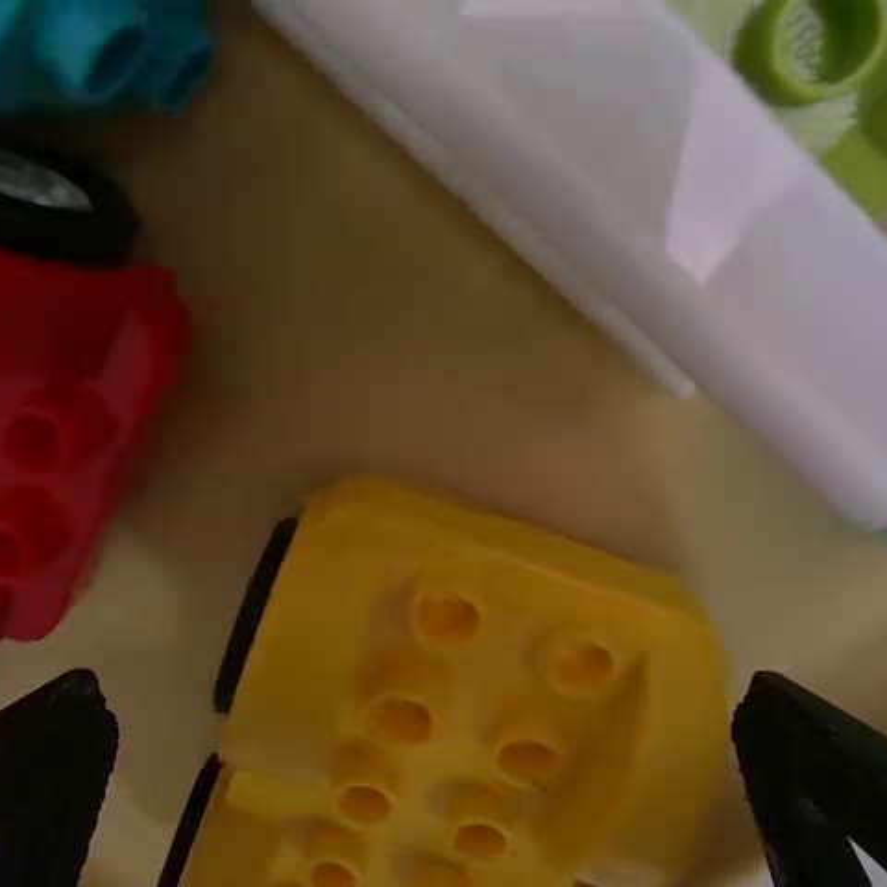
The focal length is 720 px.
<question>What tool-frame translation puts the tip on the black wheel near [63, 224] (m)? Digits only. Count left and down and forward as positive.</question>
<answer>+0.038, -0.061, +0.010</answer>
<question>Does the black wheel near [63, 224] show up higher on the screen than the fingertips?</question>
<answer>yes</answer>
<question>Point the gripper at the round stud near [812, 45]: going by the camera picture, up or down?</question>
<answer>up</answer>
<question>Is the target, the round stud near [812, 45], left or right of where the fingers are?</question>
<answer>right</answer>
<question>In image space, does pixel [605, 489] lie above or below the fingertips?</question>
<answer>above</answer>
